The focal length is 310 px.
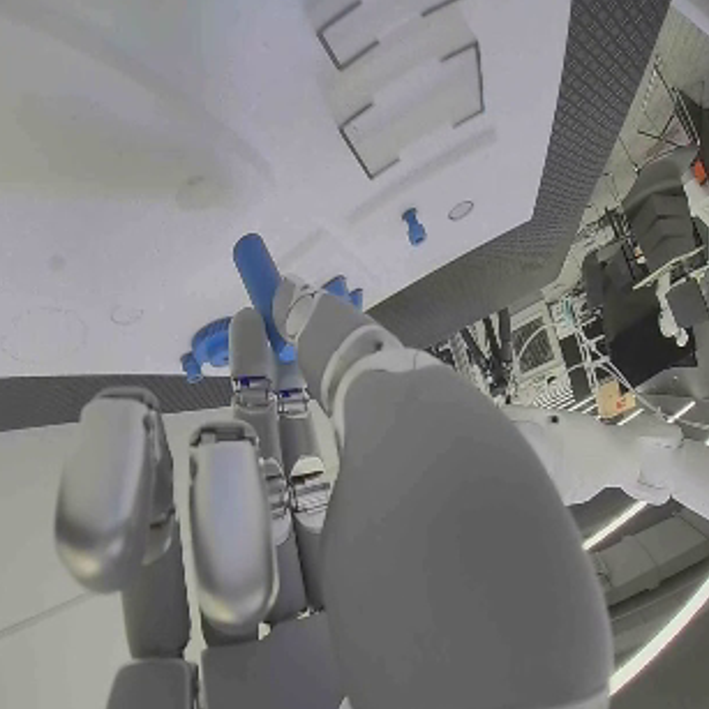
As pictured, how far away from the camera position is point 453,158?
0.194 meters

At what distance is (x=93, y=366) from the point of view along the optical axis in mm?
228

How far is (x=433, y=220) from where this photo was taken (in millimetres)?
254

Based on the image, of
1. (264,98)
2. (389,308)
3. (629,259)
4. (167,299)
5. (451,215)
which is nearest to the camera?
(264,98)

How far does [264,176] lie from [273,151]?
0.60 inches

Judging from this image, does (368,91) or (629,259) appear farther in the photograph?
(629,259)

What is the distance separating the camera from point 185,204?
150 mm

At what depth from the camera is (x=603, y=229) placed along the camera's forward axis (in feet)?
5.455

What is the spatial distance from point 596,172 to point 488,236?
137mm

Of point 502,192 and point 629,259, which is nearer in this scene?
point 502,192

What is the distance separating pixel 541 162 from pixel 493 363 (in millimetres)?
613

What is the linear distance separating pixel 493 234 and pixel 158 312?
328mm

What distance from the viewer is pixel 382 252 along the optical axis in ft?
0.899

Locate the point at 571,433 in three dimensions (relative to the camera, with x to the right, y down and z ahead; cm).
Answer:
(29.9, 7.6, 35.9)

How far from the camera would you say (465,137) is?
0.588 ft

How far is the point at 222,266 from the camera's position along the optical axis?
8.31 inches

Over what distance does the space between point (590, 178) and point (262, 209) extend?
1.079ft

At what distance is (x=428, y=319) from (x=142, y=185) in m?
0.473

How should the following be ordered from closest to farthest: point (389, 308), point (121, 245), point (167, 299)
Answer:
point (121, 245) < point (167, 299) < point (389, 308)

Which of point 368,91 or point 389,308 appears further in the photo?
point 389,308

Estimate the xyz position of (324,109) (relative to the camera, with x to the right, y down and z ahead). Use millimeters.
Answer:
(-15, -96, 138)

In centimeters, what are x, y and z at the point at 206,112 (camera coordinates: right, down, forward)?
(-6.2, -8.6, 11.4)

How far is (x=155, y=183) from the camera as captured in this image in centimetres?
12.9
